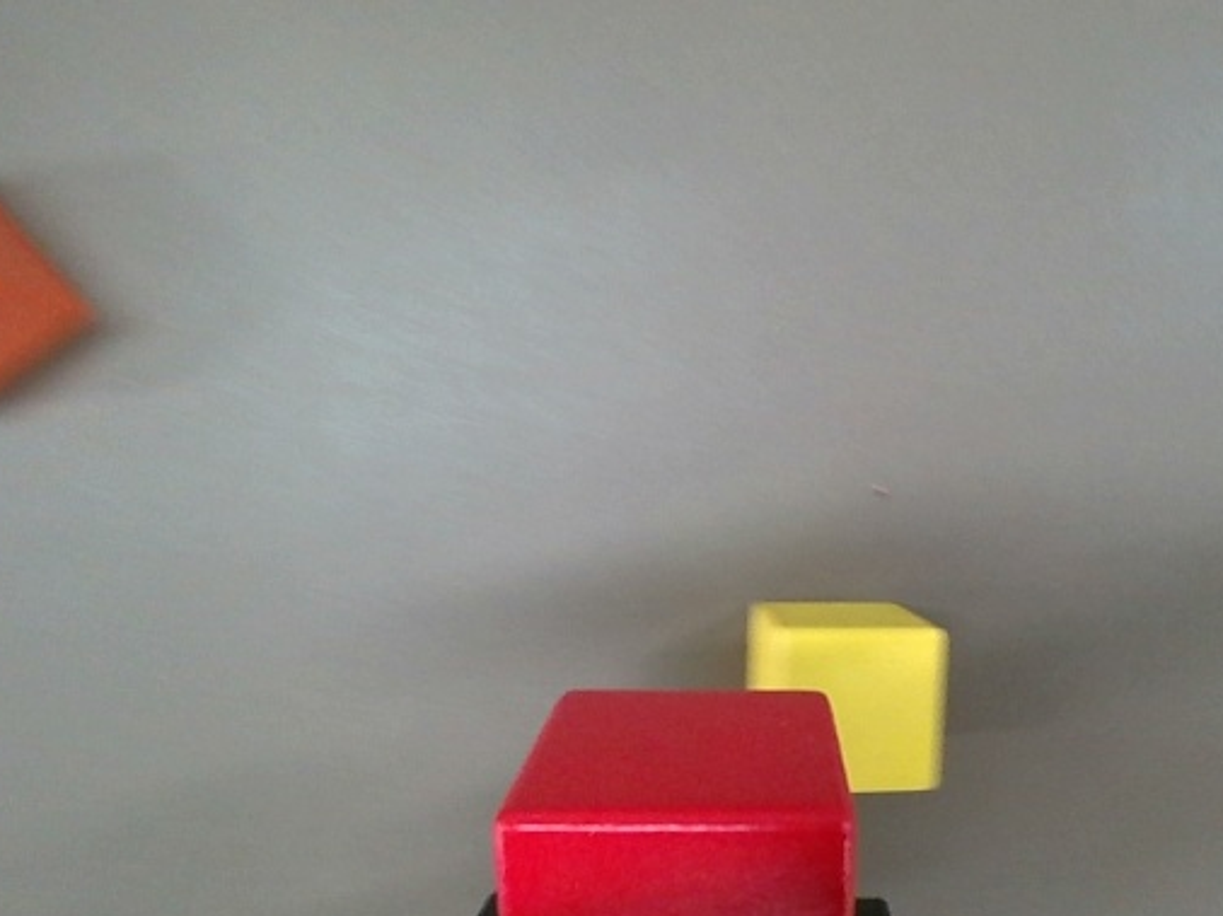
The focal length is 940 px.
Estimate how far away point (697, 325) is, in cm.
29.7
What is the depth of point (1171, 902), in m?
0.350
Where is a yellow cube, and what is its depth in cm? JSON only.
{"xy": [878, 658], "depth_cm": 26.2}
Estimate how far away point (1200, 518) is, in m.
0.329
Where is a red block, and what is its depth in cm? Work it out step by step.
Pixel: (675, 827)
Endpoints: (499, 899), (851, 899)
Span in the image = 851 − 499 = 352 px
True span ≈ 5.0 cm
Depth = focal length × true span / span in the image = 940 × 5.0 / 352 = 13.4 cm
